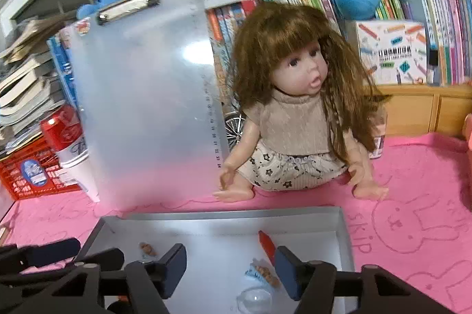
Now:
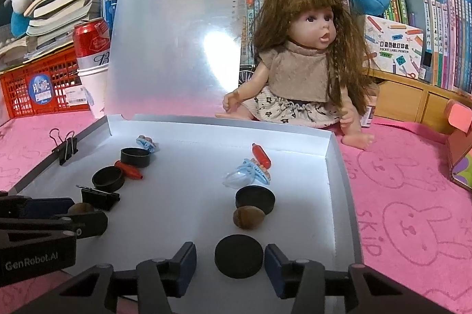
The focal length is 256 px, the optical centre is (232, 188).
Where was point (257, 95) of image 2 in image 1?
[252, 155]
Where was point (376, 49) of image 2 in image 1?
[375, 61]
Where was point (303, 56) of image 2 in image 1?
[294, 105]
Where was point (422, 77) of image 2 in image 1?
[431, 81]
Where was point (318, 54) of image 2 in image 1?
[311, 98]
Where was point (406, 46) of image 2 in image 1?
[408, 49]
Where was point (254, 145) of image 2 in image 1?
[260, 233]
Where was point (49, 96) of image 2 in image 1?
[43, 178]
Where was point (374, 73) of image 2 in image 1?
[378, 90]
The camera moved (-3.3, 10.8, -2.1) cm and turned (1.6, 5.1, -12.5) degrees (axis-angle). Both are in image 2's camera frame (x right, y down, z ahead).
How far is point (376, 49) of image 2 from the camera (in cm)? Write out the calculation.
In image 1: (375, 61)
Lens distortion: too large to triangulate
Depth by eye ≈ 33.6 cm
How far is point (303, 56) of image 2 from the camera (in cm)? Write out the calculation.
In image 1: (294, 105)
Lens distortion: too large to triangulate
Depth by eye ≈ 30.8 cm
